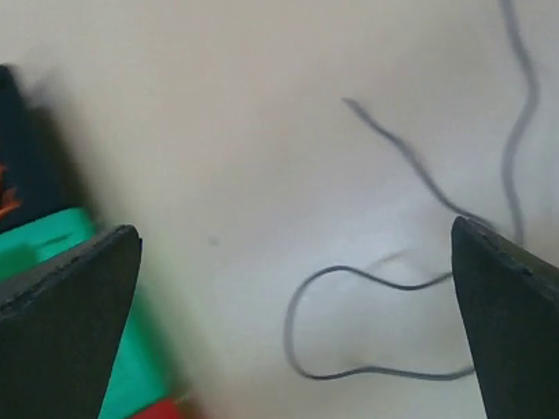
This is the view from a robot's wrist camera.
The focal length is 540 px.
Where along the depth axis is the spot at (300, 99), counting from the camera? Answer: 0.272 metres.
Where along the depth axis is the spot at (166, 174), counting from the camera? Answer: 0.323 metres.
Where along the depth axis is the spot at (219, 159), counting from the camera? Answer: 0.300 metres.
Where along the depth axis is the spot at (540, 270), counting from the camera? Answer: 0.103 metres.
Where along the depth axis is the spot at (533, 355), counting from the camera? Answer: 0.095 metres.
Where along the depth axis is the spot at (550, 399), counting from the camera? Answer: 0.089 metres.
